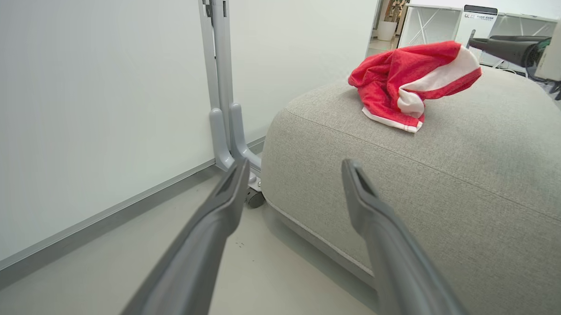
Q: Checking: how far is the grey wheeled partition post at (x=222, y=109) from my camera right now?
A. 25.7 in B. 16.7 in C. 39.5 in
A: A.
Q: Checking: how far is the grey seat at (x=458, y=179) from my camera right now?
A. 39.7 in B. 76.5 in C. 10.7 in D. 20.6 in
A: C.
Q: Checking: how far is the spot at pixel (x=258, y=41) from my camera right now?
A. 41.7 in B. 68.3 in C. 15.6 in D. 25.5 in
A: D.
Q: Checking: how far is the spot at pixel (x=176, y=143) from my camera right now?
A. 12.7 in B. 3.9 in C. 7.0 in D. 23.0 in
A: D.
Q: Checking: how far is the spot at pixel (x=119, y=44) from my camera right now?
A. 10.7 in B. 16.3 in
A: B.
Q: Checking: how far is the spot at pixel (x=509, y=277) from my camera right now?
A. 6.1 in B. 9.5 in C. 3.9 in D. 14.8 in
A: B.
